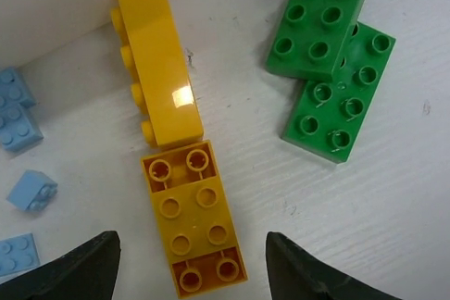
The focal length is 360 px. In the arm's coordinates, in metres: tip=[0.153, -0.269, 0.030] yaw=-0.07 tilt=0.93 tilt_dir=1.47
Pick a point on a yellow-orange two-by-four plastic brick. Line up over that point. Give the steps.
Yellow-orange two-by-four plastic brick: at (193, 218)
Where the gripper would land: (197, 239)
Error right in the picture ~ -0.002 m
Error up in the picture ~ 0.009 m
Picture right, in the arm's axes = (cos(yaw), sin(yaw)) = (cos(-0.07), sin(-0.07)) = (0.998, -0.070)
Picture up, in the arm's axes = (-sin(yaw), cos(yaw)) = (0.070, 0.998)
Move = error right * picture right + error up * picture up = -0.002 * (0.998, -0.070) + 0.009 * (0.070, 0.998) = (-0.001, 0.009) m
New position = tip + move = (0.153, -0.269) + (-0.001, 0.009) = (0.152, -0.260) m
Length of the move = sqrt((-0.001)**2 + 0.009**2) = 0.009 m
Lined up before the move (within 0.02 m)? 0.009 < 0.02, so yes
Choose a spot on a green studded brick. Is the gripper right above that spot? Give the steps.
Green studded brick: at (320, 20)
Where the gripper would land: (197, 239)
Error right in the picture ~ 0.053 m
Error up in the picture ~ 0.094 m
Picture right, in the arm's axes = (cos(yaw), sin(yaw)) = (cos(-0.07), sin(-0.07)) = (0.998, -0.070)
Picture up, in the arm's axes = (-sin(yaw), cos(yaw)) = (0.070, 0.998)
Move = error right * picture right + error up * picture up = 0.053 * (0.998, -0.070) + 0.094 * (0.070, 0.998) = (0.059, 0.090) m
New position = tip + move = (0.153, -0.269) + (0.059, 0.090) = (0.212, -0.179) m
Length of the move = sqrt(0.059**2 + 0.090**2) = 0.108 m
Lined up (within 0.02 m)? 0.108 >= 0.02, so no
